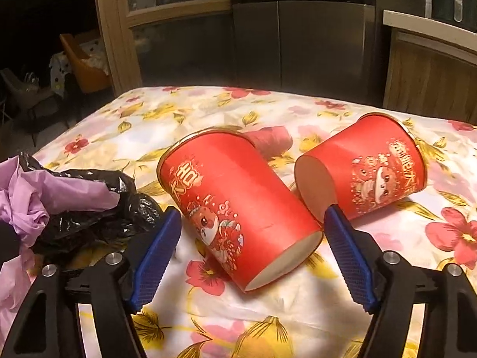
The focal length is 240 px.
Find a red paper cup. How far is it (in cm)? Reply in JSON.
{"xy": [259, 231], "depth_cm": 10.4}
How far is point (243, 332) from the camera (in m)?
0.101
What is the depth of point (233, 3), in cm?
100.3
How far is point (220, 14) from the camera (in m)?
1.094
